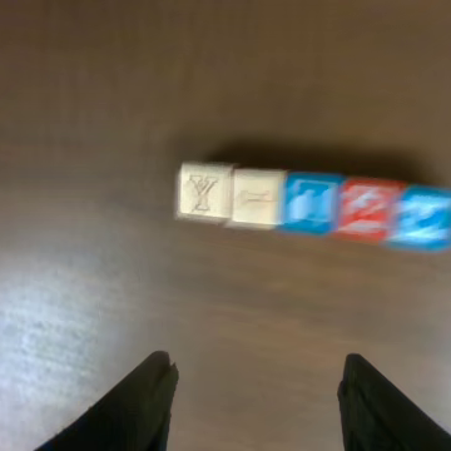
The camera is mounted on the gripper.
What is the distance that the fingertips are from the pale block located at (256, 182)? A rough figure will do.
=> Looks like 15 cm.
